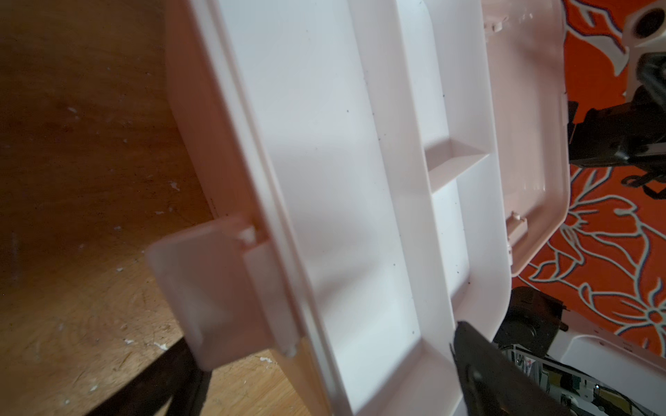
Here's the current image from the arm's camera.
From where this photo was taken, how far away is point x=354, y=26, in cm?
10.0cm.
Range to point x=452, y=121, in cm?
13.7cm.
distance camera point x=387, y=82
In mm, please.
101mm.
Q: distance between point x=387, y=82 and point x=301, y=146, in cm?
4.6cm.
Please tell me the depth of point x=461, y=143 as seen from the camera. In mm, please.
138mm.
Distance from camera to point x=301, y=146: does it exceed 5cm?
Yep.
